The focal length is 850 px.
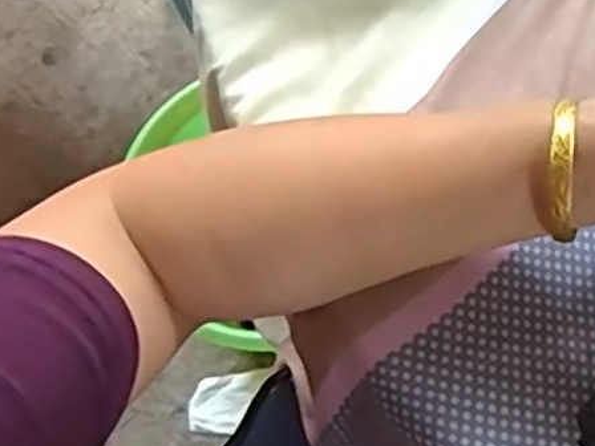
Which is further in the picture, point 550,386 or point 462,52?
point 462,52

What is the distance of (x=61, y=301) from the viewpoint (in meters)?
0.318

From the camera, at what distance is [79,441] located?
0.315 metres

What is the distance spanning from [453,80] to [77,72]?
1082 millimetres

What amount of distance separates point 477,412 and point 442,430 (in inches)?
0.63

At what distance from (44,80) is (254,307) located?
111.0 centimetres

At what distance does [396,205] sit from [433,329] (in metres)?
0.069

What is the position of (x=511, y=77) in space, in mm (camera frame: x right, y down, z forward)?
(101, -69, 388)

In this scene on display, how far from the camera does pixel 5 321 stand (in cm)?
30.6

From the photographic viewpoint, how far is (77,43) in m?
1.423

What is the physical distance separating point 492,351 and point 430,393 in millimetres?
31

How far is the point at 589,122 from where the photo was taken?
11.54 inches

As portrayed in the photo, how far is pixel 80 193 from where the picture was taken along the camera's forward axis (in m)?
0.365

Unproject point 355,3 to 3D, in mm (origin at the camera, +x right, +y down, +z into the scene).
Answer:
(29, -107, 417)

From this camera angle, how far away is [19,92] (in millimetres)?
1380

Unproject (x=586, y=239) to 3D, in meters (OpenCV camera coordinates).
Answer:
(0.127, 0.008, 0.360)

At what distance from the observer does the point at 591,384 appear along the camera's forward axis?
34.3cm

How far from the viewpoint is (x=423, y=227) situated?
32.3 cm

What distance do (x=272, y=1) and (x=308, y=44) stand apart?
30 mm
